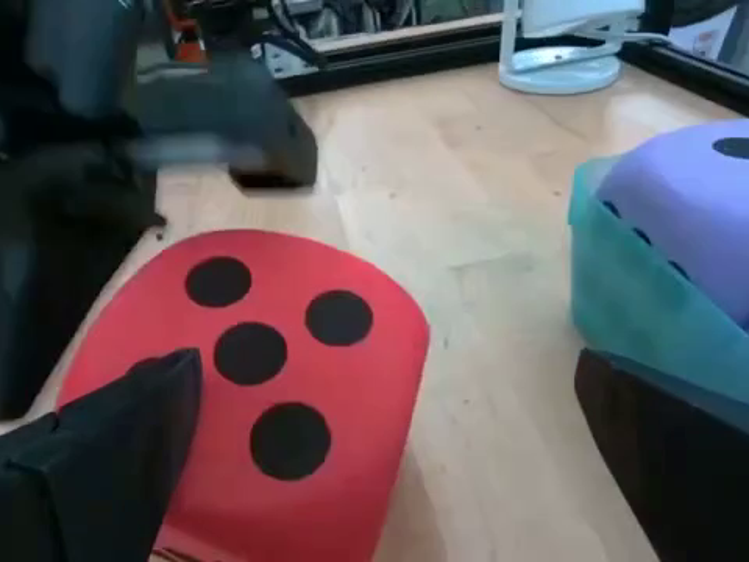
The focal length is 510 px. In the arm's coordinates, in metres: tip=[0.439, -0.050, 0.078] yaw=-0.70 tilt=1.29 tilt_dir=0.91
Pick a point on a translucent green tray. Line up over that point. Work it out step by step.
Translucent green tray: at (646, 319)
Going straight down, the gripper lands at: (403, 545)
Gap right in the picture ≈ 0.080 m
Gap up in the picture ≈ 0.043 m
Picture right, in the arm's axes = (cos(yaw), sin(yaw)) = (cos(-0.70), sin(-0.70)) = (0.765, -0.644)
Picture up, in the arm's axes = (-sin(yaw), cos(yaw)) = (0.644, 0.765)
Move = gap right × picture right + gap up × picture up = 0.080 × (0.765, -0.644) + 0.043 × (0.644, 0.765) = (0.089, -0.019) m
Goal = tip + move = (0.439, -0.050) + (0.089, -0.019) = (0.528, -0.069) m
Distance to move = √(0.089² + (-0.019)²) = 0.091 m
Lined up before the move (within 0.02 m)? 0.091 ≥ 0.02, so no
